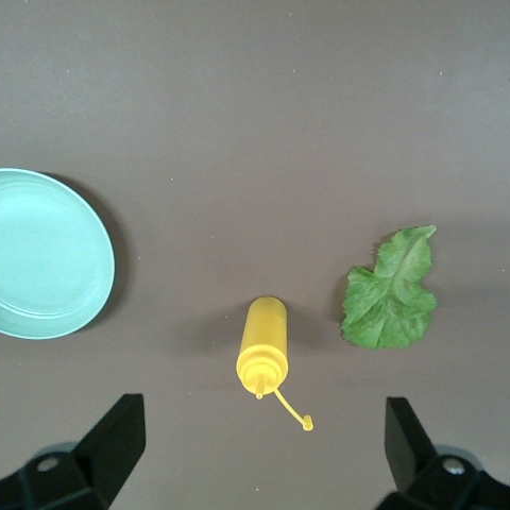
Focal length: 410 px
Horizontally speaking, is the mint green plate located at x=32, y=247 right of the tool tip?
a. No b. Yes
a. No
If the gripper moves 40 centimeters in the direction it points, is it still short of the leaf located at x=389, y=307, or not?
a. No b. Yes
a. No
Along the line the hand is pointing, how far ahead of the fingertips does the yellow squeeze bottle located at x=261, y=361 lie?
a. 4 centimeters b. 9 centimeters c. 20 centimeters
c. 20 centimeters
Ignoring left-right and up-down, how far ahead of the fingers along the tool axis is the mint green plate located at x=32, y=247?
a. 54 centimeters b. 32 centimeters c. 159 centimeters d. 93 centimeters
b. 32 centimeters
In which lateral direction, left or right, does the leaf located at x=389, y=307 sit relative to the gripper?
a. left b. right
b. right
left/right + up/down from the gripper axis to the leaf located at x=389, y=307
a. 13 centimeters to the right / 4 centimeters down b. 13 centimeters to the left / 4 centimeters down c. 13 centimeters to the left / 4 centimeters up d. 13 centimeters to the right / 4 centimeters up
a. 13 centimeters to the right / 4 centimeters down
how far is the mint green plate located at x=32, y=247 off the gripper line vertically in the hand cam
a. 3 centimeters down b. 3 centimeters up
b. 3 centimeters up
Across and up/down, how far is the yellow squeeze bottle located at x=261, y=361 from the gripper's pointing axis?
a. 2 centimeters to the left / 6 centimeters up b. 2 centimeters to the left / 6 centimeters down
b. 2 centimeters to the left / 6 centimeters down
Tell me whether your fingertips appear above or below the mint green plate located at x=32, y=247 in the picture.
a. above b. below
b. below
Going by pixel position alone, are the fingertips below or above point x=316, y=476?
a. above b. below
a. above
